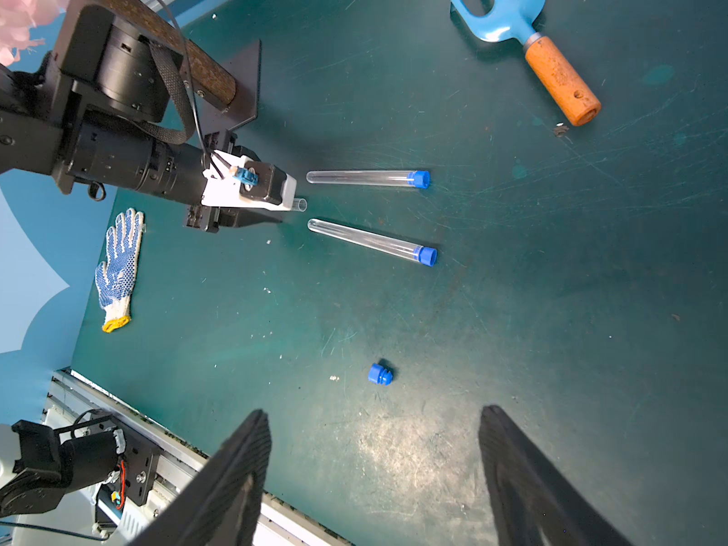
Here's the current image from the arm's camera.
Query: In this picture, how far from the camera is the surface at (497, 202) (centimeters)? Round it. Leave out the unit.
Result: 27
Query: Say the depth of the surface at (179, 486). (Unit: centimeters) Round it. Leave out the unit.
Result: 42
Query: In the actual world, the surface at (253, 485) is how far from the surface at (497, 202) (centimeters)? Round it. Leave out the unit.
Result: 27
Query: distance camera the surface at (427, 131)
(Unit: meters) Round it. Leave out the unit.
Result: 0.32
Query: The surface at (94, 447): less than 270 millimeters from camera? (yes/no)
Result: No
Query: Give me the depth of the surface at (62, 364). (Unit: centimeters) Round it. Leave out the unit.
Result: 65
